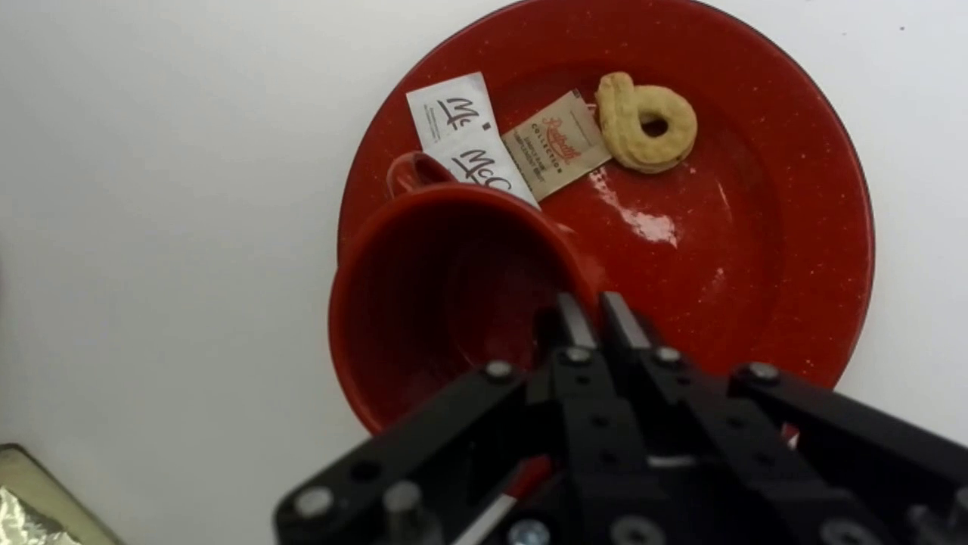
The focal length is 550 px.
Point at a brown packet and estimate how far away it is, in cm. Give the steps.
Pixel: (557, 143)
Endpoints: (518, 167), (596, 121)
Size in the image = sqrt((596 - 518)**2 + (167 - 121)**2) = 91 px
Real size ~ 4.7 cm
Depth = focal length * real size / size in the image = 550 * 4.7 / 91 = 28.4 cm
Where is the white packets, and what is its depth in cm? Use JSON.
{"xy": [480, 155], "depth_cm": 29.3}
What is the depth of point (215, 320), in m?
0.35
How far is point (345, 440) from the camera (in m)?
0.34
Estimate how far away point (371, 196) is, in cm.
30.3
